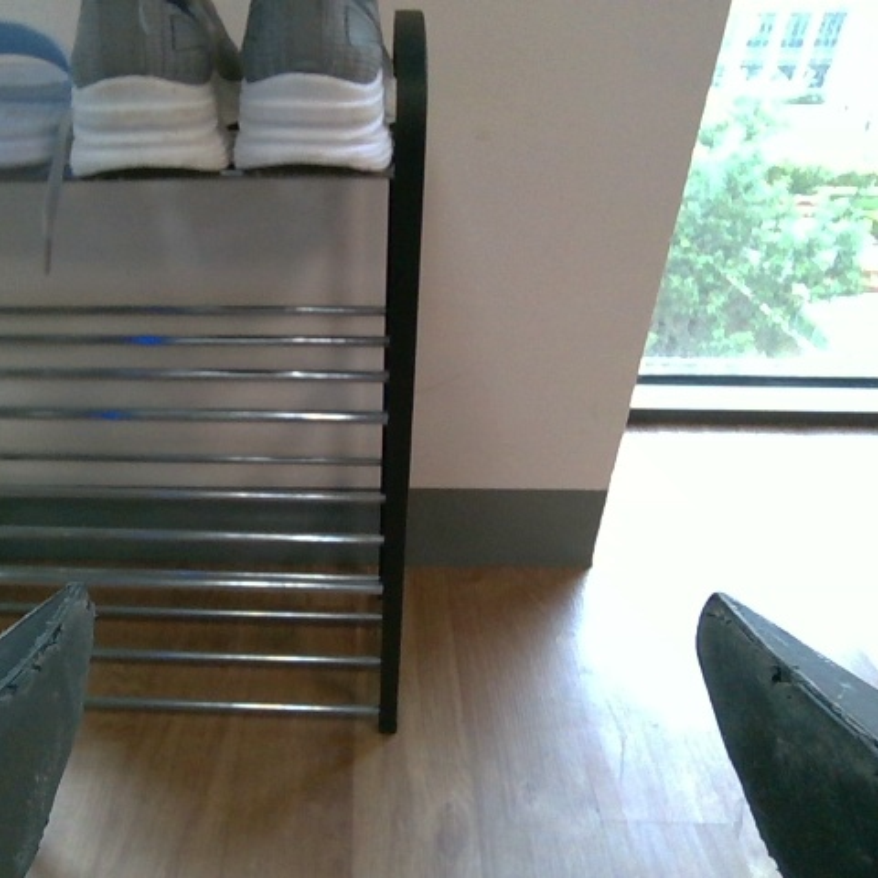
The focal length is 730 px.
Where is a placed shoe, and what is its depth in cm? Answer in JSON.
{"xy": [313, 53], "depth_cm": 36.8}
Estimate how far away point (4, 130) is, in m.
0.40
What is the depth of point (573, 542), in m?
0.87
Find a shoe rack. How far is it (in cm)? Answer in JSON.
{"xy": [246, 630], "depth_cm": 80.7}
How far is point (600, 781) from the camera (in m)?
0.66
